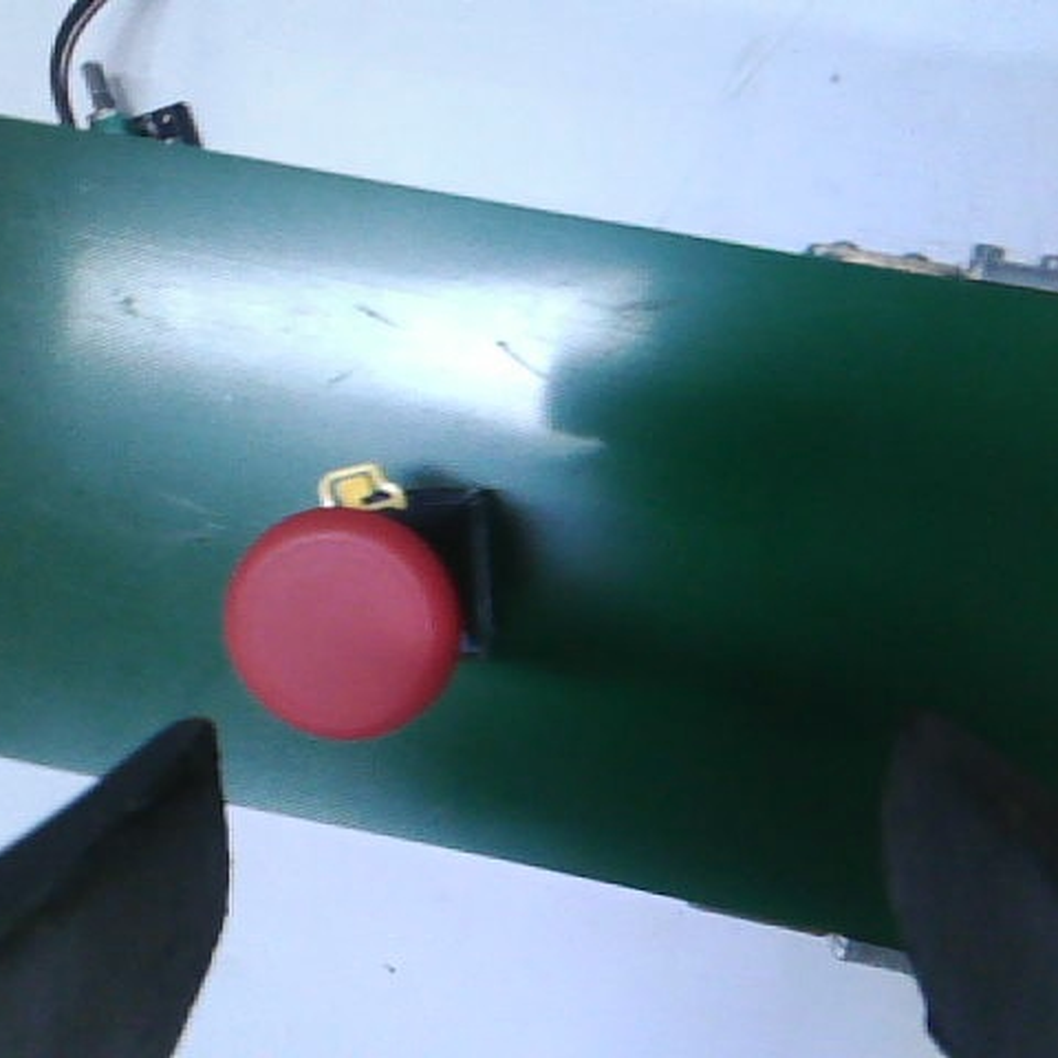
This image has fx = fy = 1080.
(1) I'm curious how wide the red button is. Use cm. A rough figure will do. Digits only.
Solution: 3
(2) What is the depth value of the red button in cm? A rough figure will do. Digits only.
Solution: 16
